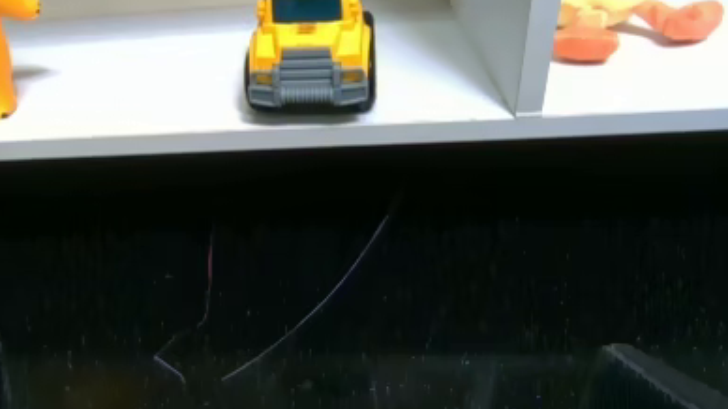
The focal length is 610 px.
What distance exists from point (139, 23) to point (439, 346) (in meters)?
0.307

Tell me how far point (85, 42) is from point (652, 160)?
0.401 metres

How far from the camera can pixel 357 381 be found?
0.943 ft

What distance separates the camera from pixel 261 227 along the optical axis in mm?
385

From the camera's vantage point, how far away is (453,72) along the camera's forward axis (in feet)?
1.108

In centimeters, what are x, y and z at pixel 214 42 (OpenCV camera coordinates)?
(-9.8, -10.7, 38.8)

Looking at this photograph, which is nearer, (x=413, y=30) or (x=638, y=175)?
(x=413, y=30)

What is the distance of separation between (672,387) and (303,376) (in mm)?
218

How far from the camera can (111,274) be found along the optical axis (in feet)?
1.123

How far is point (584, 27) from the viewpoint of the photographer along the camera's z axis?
0.348m

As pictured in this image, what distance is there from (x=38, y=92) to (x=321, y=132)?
17.7 cm

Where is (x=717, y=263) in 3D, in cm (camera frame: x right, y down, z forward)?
(18.8, 3.2, 36.6)

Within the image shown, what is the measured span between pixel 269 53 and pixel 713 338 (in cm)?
24.9

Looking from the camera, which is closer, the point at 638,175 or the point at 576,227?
the point at 576,227

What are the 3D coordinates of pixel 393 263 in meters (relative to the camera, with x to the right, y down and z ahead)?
(0.015, 0.034, 0.358)

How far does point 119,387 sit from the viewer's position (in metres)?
0.276

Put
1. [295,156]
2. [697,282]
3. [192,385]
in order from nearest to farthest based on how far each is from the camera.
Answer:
[192,385], [697,282], [295,156]

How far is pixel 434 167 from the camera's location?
446mm

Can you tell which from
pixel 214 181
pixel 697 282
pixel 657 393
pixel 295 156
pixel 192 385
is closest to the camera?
pixel 657 393

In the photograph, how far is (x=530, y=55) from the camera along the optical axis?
0.285 m

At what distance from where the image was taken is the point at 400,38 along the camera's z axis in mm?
383

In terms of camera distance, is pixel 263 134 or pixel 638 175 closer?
pixel 263 134

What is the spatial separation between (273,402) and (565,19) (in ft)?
0.836
